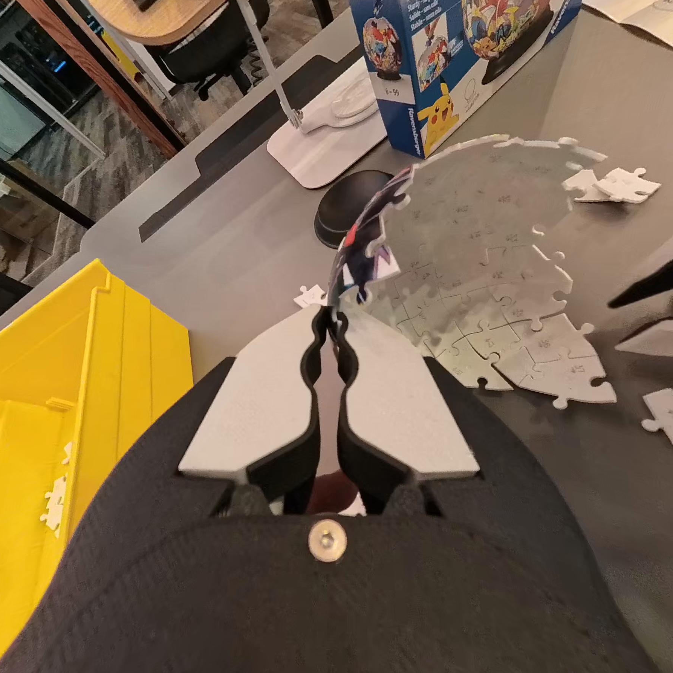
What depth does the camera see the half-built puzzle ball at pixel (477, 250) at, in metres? 0.16 meters.
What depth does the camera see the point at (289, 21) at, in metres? 2.55 meters.
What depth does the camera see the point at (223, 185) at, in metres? 0.41 meters.
